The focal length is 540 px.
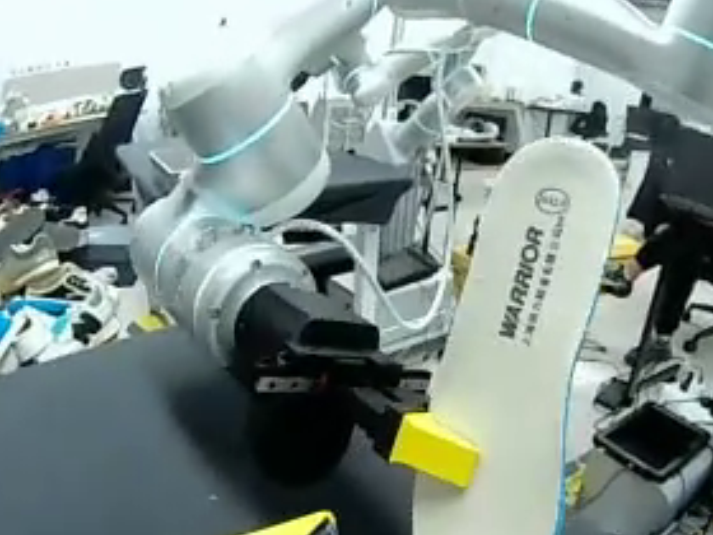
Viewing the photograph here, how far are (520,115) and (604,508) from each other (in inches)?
212.70

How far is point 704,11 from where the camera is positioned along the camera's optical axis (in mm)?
437

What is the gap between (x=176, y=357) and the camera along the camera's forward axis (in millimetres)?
610

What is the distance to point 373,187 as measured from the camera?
4.867 feet

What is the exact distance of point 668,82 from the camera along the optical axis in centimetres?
48.6

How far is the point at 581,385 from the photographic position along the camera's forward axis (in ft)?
6.19

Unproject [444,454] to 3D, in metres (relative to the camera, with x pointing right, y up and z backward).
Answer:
(0.039, -0.089, -0.243)

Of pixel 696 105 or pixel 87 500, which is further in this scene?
pixel 696 105

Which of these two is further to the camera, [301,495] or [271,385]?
[301,495]

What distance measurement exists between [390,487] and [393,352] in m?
1.56

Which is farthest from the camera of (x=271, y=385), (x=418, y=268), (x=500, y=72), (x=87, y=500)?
(x=500, y=72)

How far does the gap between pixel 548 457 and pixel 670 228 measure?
1602 millimetres

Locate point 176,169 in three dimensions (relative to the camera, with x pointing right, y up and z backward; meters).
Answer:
(-0.440, 0.235, -1.232)

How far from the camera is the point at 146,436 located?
1.566 feet

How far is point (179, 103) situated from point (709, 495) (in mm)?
1344

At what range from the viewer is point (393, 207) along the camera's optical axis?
156.6cm

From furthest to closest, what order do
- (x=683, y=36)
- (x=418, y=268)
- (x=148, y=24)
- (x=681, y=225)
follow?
1. (x=148, y=24)
2. (x=418, y=268)
3. (x=681, y=225)
4. (x=683, y=36)

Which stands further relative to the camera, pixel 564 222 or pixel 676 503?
pixel 676 503

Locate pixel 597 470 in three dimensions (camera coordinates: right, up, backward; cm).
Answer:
(52.1, -45.4, -105.0)

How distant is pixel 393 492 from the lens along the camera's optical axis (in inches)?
16.20

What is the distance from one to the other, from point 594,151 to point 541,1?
1.313 ft

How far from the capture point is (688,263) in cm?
154.4

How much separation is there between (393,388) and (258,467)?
0.643ft
